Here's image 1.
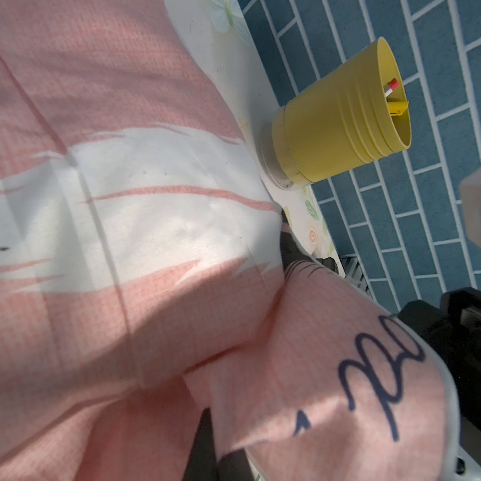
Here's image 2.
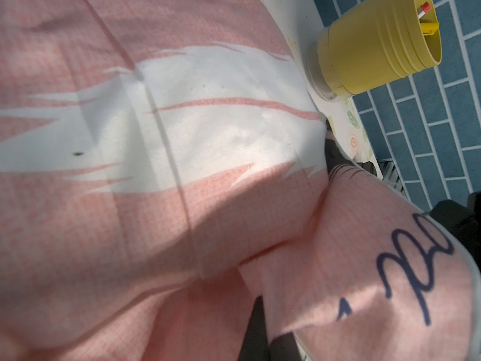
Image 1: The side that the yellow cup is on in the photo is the right.
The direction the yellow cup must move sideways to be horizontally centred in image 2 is left.
